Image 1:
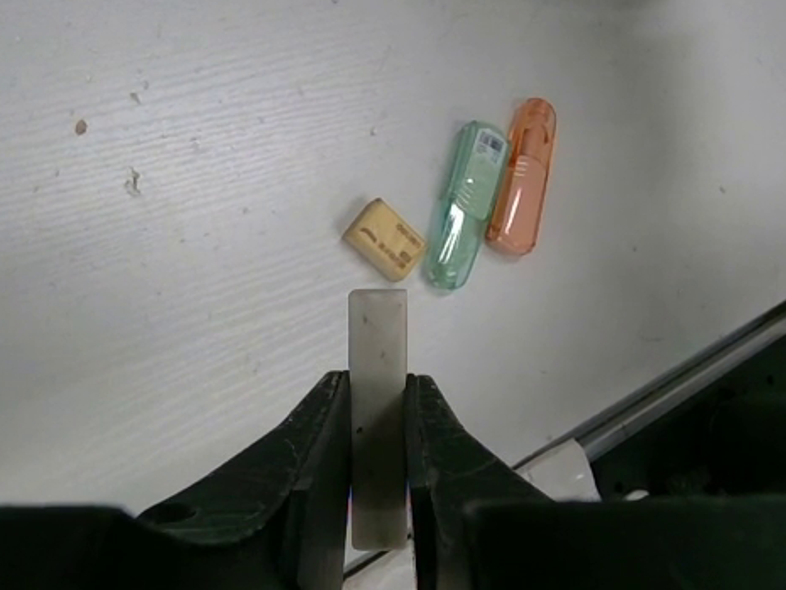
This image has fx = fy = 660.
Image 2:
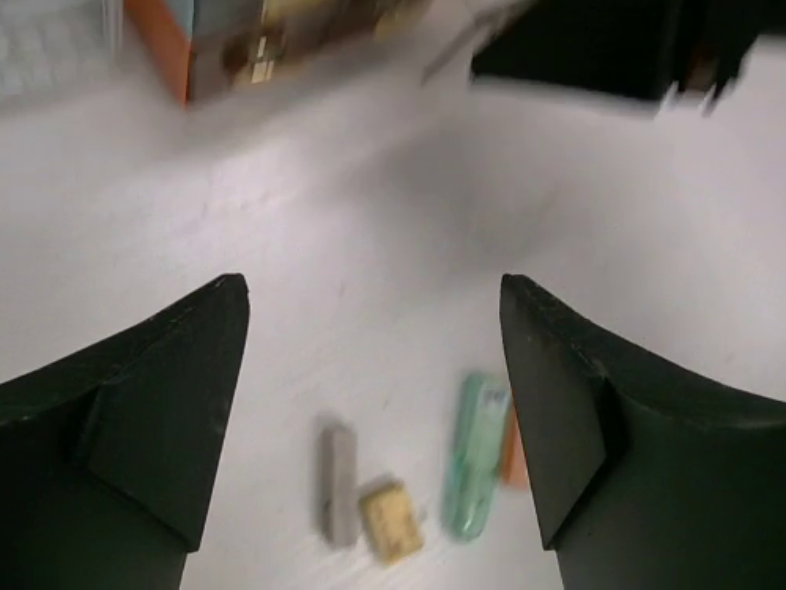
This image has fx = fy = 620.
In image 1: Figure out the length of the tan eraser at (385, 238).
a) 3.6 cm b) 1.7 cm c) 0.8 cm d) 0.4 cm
a
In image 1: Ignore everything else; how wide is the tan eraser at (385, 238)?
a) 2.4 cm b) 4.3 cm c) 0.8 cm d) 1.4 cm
a
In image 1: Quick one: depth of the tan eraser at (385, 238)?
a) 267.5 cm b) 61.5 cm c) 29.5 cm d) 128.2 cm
c
